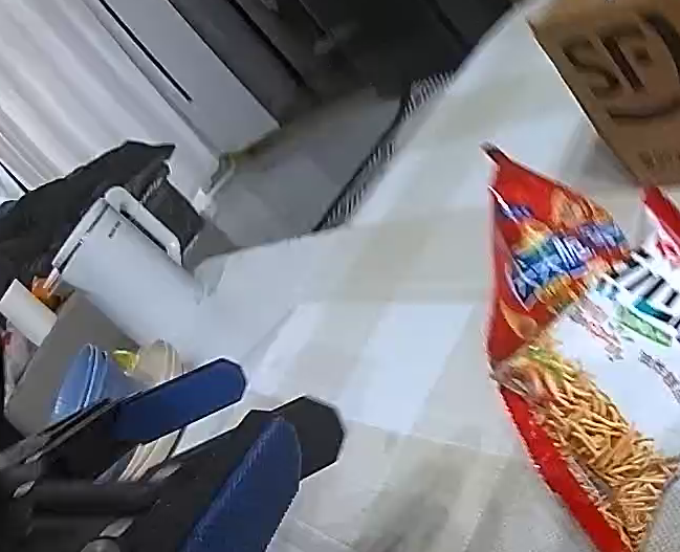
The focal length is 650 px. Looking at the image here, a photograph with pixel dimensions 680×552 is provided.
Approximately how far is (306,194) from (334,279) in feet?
6.776

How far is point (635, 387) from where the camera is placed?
0.178 meters

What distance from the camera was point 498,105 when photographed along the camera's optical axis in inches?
20.09

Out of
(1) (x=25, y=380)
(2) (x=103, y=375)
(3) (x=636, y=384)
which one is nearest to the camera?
(3) (x=636, y=384)

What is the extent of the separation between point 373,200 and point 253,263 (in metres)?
0.510

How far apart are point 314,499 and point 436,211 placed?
0.224 meters

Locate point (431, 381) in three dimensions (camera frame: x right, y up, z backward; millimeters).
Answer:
(48, -57, -342)

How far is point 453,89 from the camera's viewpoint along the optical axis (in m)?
0.605

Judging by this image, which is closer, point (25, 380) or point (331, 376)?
point (331, 376)

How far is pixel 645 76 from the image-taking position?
0.232 meters

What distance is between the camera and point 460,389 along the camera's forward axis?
12.62 inches

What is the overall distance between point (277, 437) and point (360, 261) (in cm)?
38.6

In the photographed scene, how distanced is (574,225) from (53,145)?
12.351 ft

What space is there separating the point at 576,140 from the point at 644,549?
0.920 feet

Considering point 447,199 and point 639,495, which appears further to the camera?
point 447,199

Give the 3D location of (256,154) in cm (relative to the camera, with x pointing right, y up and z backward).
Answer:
(-50.0, 67.3, -363.6)

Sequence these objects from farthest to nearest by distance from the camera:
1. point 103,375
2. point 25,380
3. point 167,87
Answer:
1. point 167,87
2. point 25,380
3. point 103,375

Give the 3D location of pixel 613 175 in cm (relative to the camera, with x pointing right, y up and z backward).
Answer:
(15.4, 5.8, -34.0)

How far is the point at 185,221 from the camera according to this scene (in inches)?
80.21

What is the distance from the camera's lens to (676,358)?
17.3 cm

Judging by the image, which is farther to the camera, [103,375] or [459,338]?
[103,375]

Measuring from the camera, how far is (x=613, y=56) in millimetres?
235

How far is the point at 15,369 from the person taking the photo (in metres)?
1.354
